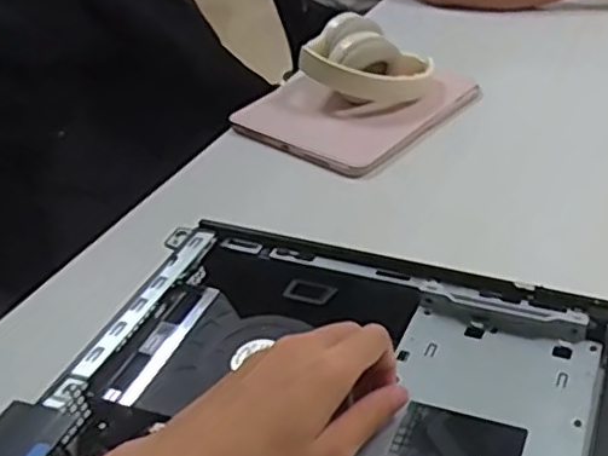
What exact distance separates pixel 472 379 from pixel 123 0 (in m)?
0.641

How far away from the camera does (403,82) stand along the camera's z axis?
85.9 cm

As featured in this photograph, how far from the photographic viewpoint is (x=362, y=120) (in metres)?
0.841

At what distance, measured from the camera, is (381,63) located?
83.6 centimetres

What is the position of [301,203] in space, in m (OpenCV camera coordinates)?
(0.002, -0.023, 0.724)

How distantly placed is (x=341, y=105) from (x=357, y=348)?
1.754 ft

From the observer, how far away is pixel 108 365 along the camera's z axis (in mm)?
453

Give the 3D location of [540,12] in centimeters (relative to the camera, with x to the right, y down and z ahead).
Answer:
(38.0, -34.6, 110.9)

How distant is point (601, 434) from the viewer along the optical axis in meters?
0.361

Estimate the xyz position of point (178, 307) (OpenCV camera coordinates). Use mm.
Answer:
(-77, 53, 499)

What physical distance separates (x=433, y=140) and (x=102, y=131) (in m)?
0.408

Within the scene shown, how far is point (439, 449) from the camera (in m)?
0.385

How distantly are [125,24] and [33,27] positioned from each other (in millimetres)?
100

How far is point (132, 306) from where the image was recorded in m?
0.481

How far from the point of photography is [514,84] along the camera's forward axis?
34.78 inches

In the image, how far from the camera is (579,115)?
83.3 centimetres

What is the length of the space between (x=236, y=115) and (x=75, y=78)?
0.589ft
